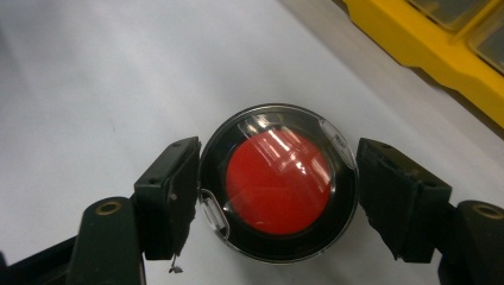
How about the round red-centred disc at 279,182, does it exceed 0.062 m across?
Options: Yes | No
No

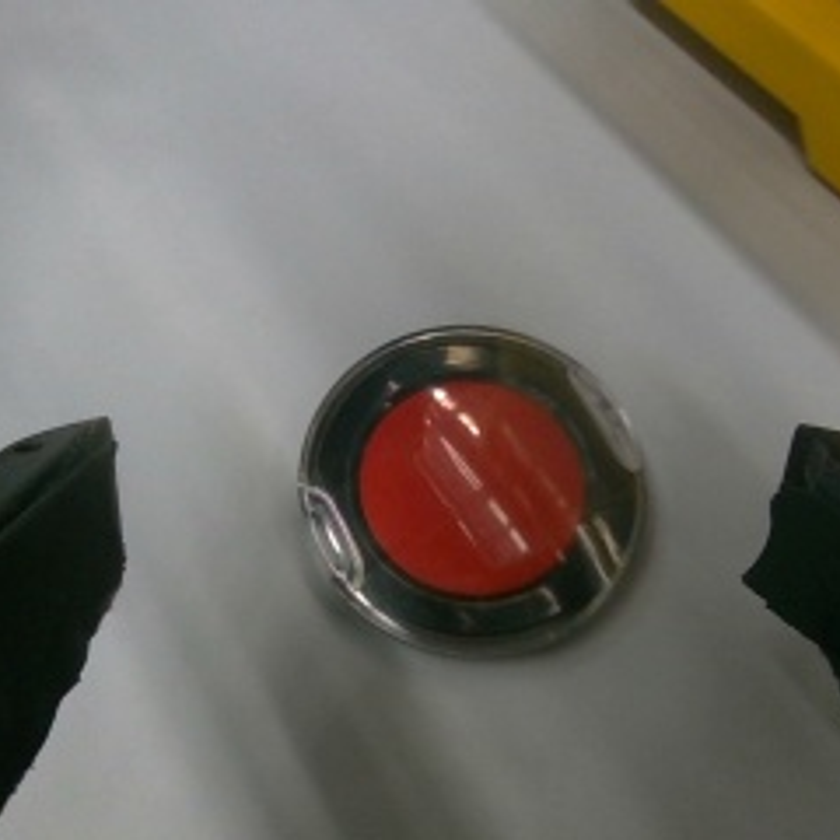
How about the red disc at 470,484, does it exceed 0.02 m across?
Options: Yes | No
Yes

